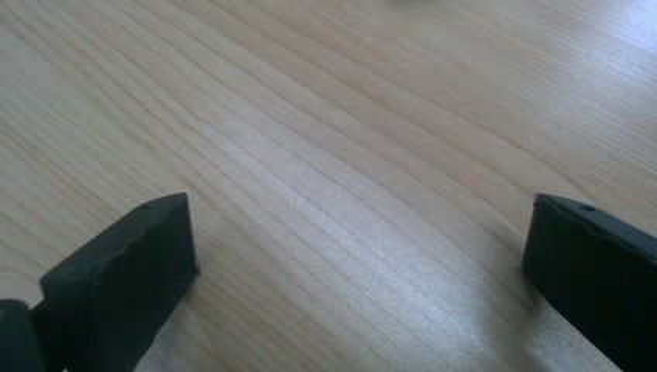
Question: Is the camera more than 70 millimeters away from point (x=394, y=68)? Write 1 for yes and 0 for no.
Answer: 1

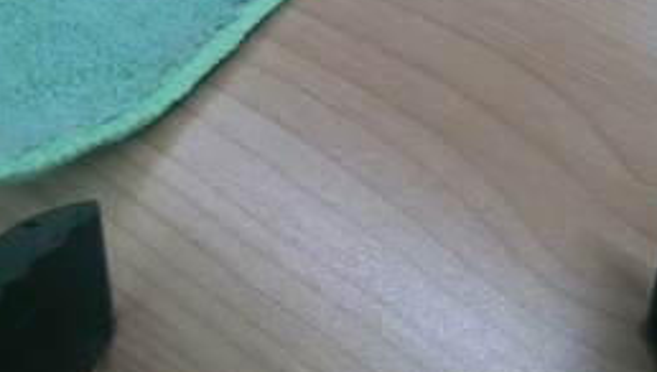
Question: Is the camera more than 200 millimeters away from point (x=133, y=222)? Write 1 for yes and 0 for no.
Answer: 0

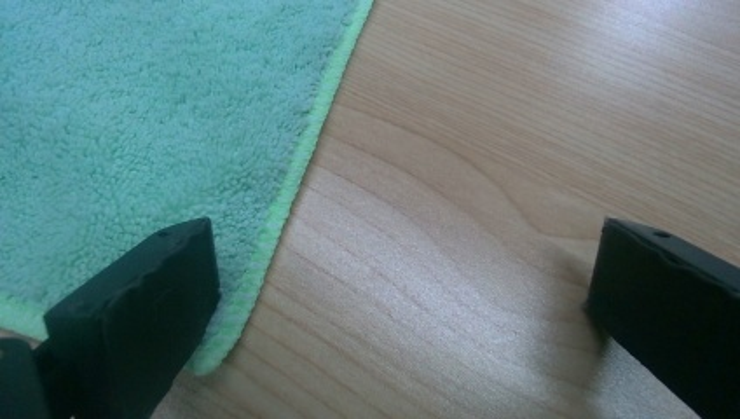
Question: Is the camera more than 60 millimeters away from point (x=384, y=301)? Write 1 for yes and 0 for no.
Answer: 1

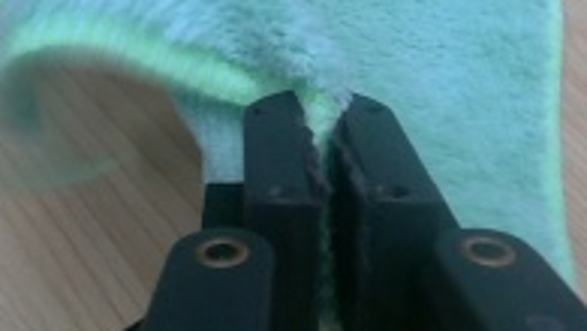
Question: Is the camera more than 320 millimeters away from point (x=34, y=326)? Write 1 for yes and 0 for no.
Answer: 0

